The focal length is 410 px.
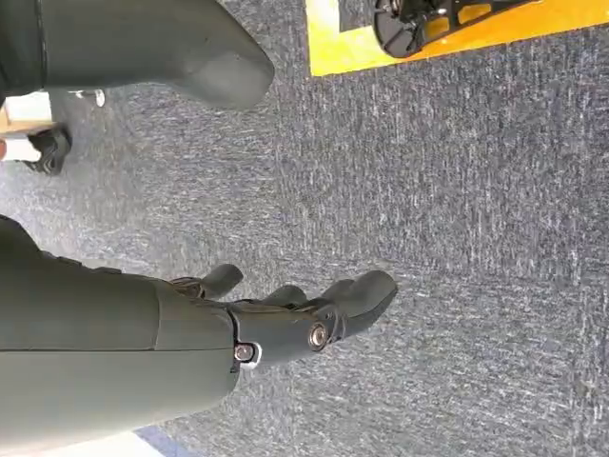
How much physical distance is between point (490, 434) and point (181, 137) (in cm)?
88.9

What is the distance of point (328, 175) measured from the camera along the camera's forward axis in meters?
0.768

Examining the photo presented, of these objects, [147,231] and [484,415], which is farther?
[147,231]

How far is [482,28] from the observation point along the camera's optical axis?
56.6cm

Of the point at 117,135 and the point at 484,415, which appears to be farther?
the point at 117,135

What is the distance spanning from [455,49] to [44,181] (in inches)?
62.54

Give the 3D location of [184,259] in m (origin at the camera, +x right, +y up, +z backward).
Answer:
(-0.328, -0.084, -1.102)

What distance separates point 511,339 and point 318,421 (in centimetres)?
48.3

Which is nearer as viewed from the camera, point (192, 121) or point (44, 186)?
point (192, 121)

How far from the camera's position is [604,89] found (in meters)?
0.508

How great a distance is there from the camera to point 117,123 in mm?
1166

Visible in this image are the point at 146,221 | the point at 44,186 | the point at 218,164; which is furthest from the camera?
the point at 44,186

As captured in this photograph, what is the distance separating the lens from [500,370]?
65.5 cm

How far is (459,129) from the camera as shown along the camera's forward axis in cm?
61.5

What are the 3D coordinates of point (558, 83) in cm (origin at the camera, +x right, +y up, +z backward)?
(31.8, 18.2, -53.4)

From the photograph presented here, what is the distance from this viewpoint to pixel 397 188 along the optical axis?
693 millimetres

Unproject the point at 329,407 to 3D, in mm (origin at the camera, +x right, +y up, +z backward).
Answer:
(53, -391, -895)

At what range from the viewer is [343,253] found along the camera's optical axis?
78.6 cm

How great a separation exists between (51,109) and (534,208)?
1.521 meters

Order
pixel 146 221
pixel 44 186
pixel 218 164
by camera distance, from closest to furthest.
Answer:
1. pixel 218 164
2. pixel 146 221
3. pixel 44 186

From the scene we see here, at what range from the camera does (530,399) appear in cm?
63.8

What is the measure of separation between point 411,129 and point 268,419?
783mm

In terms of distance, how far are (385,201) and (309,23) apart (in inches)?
13.42
